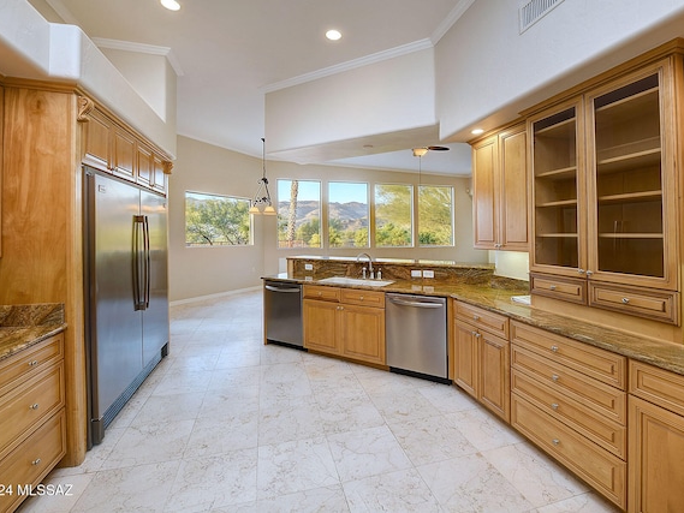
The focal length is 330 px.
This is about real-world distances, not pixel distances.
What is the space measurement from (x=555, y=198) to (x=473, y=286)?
4.19 feet

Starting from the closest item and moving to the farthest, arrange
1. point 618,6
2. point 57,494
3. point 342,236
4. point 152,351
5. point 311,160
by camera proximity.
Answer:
1. point 618,6
2. point 57,494
3. point 152,351
4. point 311,160
5. point 342,236

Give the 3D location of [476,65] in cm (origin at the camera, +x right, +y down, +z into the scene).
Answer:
(108, -152, 257)

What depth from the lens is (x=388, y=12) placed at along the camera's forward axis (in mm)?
2849

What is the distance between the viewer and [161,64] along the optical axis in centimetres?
356

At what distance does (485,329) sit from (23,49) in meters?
3.28

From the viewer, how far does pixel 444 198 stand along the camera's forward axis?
974 centimetres

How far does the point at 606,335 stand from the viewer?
168 cm

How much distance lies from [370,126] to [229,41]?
1643mm

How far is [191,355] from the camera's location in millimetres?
3918

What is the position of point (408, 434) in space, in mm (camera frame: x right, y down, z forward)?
(470, 1248, 2289)

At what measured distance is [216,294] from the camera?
729 centimetres

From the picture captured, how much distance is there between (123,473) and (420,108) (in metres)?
3.66

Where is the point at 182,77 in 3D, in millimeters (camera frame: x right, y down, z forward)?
(-1964, -2216, 4134)

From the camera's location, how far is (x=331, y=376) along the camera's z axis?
327 centimetres

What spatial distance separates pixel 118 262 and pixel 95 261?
32cm

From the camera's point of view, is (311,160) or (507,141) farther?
(311,160)

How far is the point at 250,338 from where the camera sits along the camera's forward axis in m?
4.53

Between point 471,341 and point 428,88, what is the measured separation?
2426 millimetres

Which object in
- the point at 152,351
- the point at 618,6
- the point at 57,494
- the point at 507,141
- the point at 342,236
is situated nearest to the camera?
the point at 618,6

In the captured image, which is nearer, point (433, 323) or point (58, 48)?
point (58, 48)

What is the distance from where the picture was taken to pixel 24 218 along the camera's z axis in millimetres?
2029

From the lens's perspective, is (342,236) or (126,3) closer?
(126,3)
